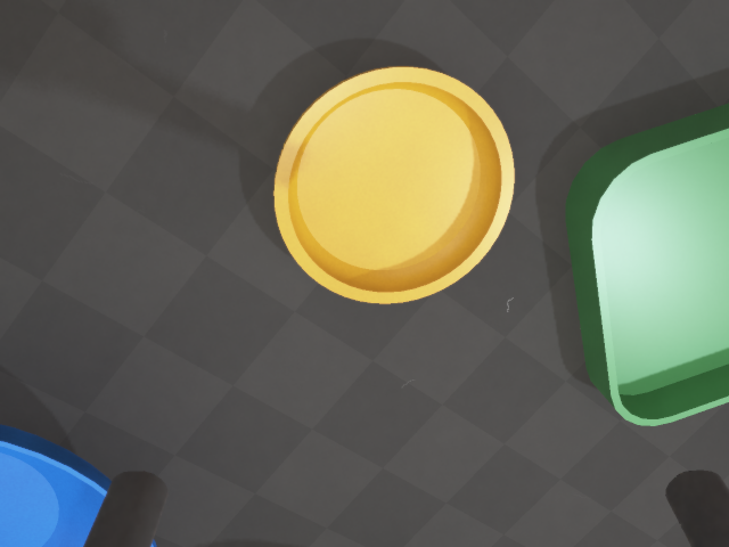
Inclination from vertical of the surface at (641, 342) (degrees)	90
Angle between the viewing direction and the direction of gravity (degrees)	27
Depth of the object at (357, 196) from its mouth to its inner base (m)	0.008
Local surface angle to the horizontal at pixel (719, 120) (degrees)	90
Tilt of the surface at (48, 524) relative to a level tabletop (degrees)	0
